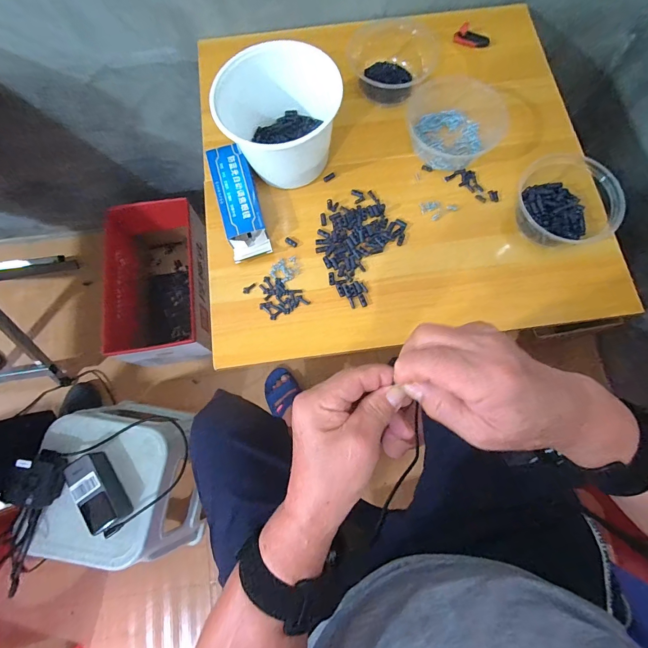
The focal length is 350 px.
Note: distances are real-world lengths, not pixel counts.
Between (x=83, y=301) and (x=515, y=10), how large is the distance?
1257 millimetres

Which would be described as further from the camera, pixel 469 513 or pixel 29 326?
pixel 29 326

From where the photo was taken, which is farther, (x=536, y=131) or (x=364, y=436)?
(x=536, y=131)

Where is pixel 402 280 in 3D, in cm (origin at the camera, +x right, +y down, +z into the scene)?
(11.1, -6.1, 50.0)

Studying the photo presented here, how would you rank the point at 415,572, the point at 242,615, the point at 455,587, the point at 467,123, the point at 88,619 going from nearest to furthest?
the point at 242,615 → the point at 455,587 → the point at 415,572 → the point at 467,123 → the point at 88,619

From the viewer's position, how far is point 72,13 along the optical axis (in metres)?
0.586

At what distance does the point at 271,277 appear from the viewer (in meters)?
0.505

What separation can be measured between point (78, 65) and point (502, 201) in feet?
2.598

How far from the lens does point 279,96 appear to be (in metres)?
0.494

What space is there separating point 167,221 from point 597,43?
1075 millimetres

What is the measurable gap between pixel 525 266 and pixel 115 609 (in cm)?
122.6

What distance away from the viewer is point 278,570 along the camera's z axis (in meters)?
0.235

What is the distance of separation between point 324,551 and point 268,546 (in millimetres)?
40

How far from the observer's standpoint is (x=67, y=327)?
1.057 m

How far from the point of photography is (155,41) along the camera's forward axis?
2.042 feet

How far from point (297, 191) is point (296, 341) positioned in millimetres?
236

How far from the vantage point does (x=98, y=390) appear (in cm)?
100.6

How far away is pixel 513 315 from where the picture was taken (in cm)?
52.7

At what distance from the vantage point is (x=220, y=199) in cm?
50.6

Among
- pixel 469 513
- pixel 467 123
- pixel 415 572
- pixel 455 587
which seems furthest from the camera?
pixel 467 123

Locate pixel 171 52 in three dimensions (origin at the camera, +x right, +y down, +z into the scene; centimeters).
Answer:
(-27.7, -49.4, 63.8)

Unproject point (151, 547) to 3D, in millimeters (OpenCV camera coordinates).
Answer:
(-335, 433, 679)

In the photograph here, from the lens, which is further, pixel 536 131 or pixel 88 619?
pixel 88 619
